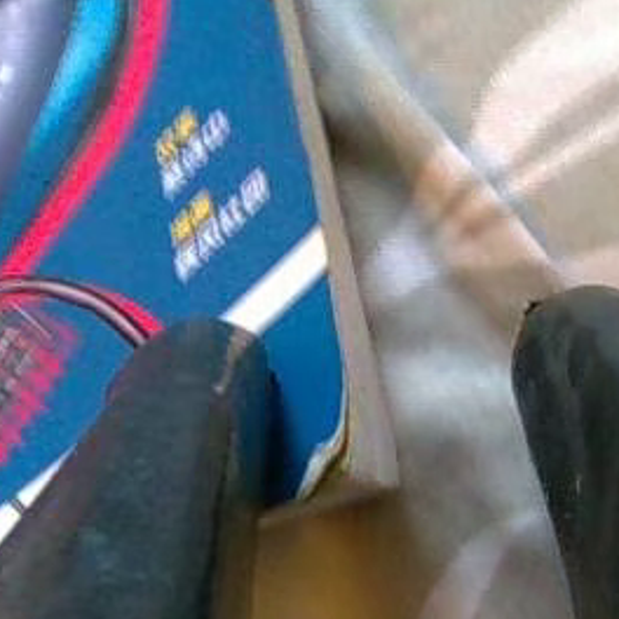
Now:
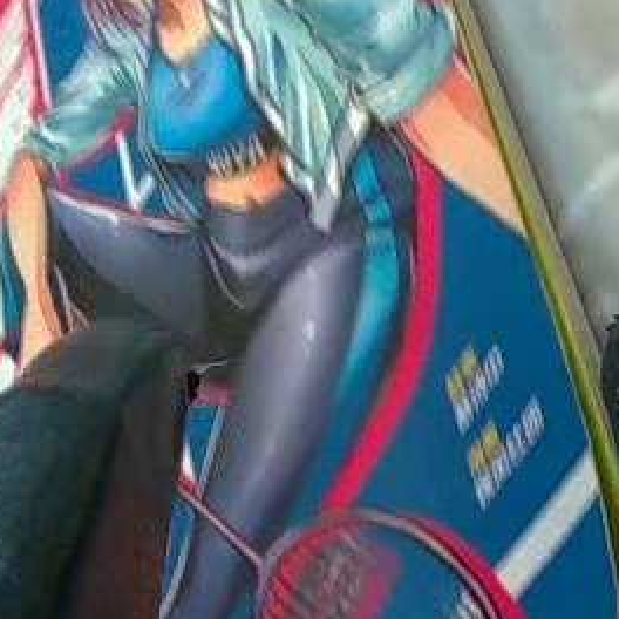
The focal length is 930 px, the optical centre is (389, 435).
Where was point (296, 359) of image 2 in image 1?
out of view
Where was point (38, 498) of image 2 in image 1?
on the gripper
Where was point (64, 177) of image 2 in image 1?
out of view
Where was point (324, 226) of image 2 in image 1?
out of view
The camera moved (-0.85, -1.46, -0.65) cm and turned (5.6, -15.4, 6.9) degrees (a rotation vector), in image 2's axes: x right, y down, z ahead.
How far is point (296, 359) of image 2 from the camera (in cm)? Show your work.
Match in image 1: out of view, so can't triangulate
Depth by eye ≈ 14.2 cm
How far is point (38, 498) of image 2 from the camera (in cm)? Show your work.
Match in image 1: it moves with the camera, so can't triangulate
Depth by eye ≈ 6.1 cm
